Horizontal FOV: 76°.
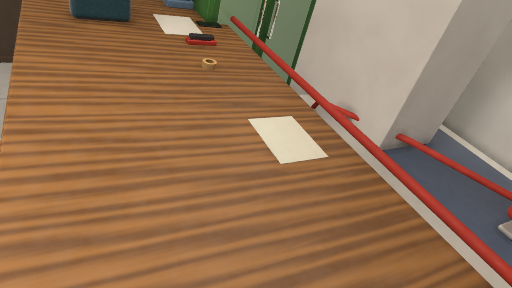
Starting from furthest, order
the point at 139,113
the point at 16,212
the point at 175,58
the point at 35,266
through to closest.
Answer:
the point at 175,58, the point at 139,113, the point at 16,212, the point at 35,266

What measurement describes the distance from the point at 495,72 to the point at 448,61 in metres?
0.565

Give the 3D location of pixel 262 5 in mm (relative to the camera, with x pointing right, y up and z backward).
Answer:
(42, 897, -2129)

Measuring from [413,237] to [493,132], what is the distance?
1017 millimetres

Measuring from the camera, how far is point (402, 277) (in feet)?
2.657

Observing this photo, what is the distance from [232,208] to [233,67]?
35.59 inches

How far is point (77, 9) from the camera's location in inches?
62.37

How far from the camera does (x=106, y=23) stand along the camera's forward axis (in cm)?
166.8

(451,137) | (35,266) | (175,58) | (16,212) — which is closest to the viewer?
(35,266)

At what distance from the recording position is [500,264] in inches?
33.38

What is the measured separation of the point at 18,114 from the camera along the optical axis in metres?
0.968

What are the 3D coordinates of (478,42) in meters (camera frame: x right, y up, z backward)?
(0.818, 0.373, -1.209)

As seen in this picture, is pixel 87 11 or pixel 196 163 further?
pixel 87 11

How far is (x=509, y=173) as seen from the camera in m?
1.513

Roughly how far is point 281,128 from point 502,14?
2.883 feet

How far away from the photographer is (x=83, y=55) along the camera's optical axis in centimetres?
134.5

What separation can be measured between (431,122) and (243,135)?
2.804ft

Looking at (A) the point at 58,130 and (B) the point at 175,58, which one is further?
(B) the point at 175,58

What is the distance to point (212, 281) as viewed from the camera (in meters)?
0.689

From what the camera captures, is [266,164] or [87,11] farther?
[87,11]

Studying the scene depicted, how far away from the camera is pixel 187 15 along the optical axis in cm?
206.6

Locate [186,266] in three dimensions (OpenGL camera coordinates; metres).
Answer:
(-0.149, -0.262, -0.703)

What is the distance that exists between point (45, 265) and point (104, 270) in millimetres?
109
